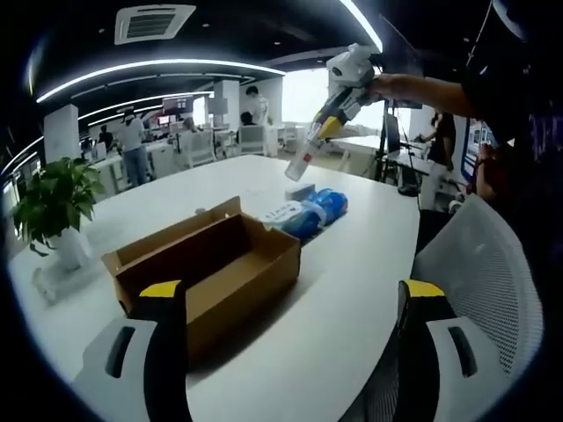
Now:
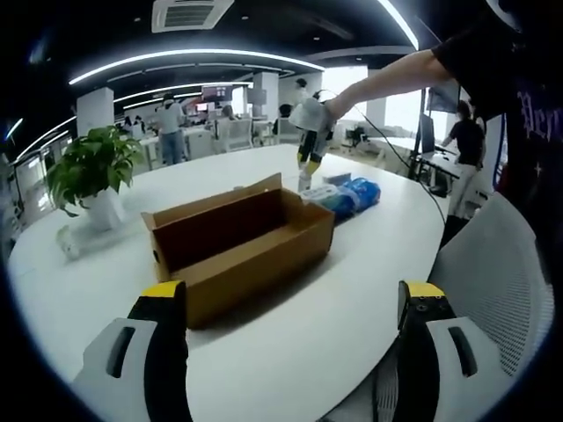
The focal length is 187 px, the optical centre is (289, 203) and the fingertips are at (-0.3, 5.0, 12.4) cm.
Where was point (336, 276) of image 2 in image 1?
[310, 302]
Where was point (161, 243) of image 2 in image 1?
[126, 290]
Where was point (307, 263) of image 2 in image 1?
[277, 292]
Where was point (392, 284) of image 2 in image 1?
[370, 301]
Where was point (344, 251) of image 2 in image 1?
[315, 272]
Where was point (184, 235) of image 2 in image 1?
[148, 276]
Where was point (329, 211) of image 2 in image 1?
[293, 237]
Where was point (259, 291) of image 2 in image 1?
[232, 329]
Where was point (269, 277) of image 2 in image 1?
[240, 315]
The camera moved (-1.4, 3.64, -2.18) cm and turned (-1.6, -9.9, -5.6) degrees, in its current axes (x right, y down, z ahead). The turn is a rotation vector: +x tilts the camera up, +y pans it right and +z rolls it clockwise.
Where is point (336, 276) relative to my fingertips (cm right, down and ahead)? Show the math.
In image 1: (310, 302)
Lens distortion: too large to triangulate
Depth by eye ≈ 30.4 cm
Right of the camera ≈ 8.4 cm
Down from the camera ≈ 12.9 cm
From the fingertips = (right, down, depth) − fingertips = (8.4, 12.9, 30.4) − (-0.3, 5.0, 12.4) = (8.7, 7.9, 18.0) cm
Between the fingers? no
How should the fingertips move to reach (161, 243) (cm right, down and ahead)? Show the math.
In image 1: (126, 290)
Lens distortion: too large to triangulate
Depth by eye ≈ 26.9 cm
Right of the camera ≈ -22.7 cm
Down from the camera ≈ 7.2 cm
From the fingertips = (right, down, depth) − fingertips = (-22.7, 7.2, 26.9) − (-0.3, 5.0, 12.4) = (-22.4, 2.2, 14.5) cm
Between the fingers? no
